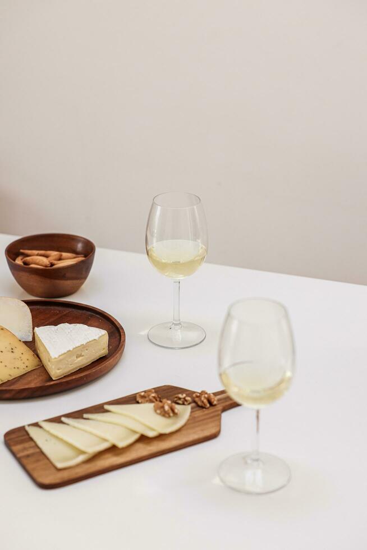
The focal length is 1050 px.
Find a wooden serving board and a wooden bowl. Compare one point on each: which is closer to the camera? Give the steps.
Wooden serving board: at (117, 456), depth ~ 116.3 cm
Wooden bowl: at (51, 275), depth ~ 155.4 cm
Comparison: 116.3 < 155.4
Answer: wooden serving board
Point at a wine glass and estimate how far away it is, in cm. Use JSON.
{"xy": [255, 384], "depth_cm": 107.1}
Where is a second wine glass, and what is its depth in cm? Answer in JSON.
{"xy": [177, 259], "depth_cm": 140.1}
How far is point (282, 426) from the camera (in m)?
1.230
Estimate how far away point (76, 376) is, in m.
1.304
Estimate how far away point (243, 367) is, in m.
1.068
